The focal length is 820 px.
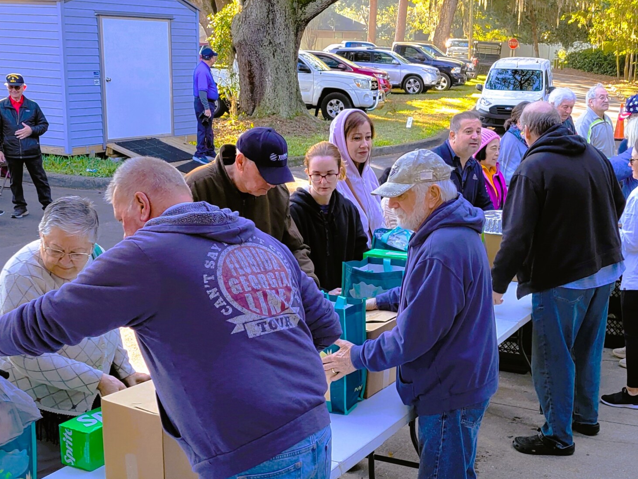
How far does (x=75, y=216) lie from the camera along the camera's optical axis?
319 centimetres

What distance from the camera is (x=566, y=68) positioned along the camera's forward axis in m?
44.7

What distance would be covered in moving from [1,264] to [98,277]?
22.4ft

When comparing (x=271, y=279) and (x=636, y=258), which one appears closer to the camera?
(x=271, y=279)

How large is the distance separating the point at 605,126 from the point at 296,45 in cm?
1040

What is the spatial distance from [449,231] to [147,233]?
1.30m

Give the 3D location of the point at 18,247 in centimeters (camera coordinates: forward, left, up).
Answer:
(896, 330, -8)

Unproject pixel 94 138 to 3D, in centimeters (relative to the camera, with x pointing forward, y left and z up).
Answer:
(1421, 390, 176)

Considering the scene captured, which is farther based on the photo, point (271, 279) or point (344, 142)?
point (344, 142)

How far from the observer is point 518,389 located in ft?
19.2

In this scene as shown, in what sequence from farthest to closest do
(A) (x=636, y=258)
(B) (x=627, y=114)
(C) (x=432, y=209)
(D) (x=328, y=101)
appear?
(D) (x=328, y=101)
(B) (x=627, y=114)
(A) (x=636, y=258)
(C) (x=432, y=209)

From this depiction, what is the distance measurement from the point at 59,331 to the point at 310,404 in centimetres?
67

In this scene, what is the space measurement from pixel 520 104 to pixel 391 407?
4.54 m

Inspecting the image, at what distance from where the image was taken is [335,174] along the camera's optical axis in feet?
14.8

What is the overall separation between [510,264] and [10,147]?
7486 mm

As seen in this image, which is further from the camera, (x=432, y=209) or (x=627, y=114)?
(x=627, y=114)

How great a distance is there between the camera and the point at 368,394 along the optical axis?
11.3 feet

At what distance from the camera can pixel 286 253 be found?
237 centimetres

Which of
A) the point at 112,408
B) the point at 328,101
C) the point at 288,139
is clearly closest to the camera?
the point at 112,408

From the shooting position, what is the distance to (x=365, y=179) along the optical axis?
527cm

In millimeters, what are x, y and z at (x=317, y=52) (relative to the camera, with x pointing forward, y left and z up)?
(24845, 38, 5664)

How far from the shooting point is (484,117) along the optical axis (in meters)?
19.0

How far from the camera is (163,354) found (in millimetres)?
2050
